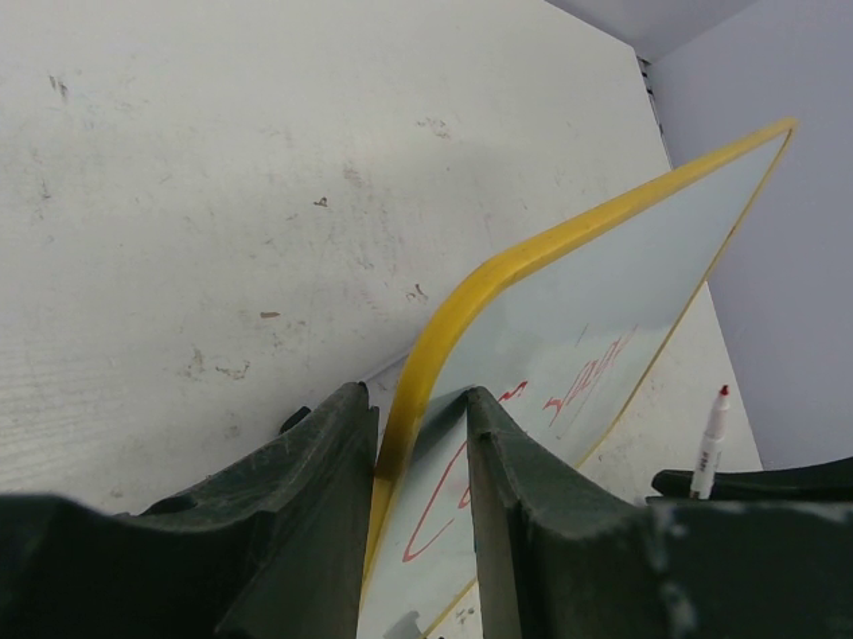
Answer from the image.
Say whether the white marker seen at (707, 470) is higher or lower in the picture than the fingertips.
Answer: lower
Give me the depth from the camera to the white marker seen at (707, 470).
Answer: 314 mm
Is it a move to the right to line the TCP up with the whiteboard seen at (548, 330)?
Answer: yes
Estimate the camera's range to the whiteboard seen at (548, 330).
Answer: 171 mm
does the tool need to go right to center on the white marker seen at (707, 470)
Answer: yes
